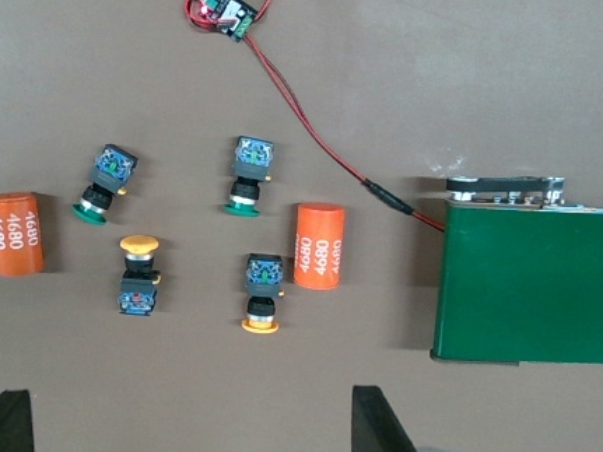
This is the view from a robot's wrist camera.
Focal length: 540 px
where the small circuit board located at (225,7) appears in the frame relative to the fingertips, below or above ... Above.
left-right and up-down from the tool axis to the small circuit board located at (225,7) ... 6 mm right / 211 mm up.
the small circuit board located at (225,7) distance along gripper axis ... 380 mm.
